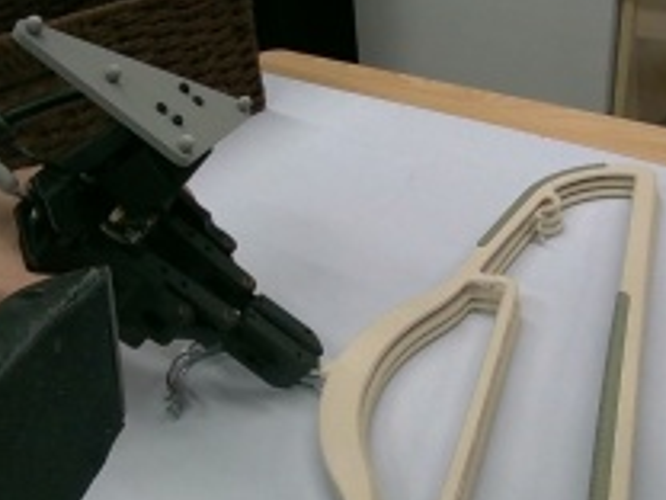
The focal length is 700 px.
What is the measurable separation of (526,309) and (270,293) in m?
0.138

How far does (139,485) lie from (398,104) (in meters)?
0.385

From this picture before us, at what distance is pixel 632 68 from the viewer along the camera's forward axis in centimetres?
147.9

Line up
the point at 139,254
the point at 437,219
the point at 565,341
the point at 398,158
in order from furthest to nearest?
the point at 398,158 → the point at 437,219 → the point at 565,341 → the point at 139,254

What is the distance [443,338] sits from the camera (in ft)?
1.105

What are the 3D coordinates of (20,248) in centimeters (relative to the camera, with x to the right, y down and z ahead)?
(-12.1, -0.1, 27.7)

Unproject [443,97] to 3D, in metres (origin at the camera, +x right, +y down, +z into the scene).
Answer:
(0.100, -0.137, 0.623)

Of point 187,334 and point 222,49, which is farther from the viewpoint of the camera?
point 222,49

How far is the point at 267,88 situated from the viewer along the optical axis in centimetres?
65.2

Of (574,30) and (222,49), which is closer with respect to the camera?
(222,49)

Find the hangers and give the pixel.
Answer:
[629, 395]

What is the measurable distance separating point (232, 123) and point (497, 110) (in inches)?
14.57

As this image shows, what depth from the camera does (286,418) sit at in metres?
0.309

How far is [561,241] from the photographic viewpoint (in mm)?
389

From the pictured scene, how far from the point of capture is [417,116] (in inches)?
21.79

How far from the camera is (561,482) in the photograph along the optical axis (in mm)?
261

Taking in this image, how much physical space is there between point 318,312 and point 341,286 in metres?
0.023

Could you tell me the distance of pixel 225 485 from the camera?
284 millimetres
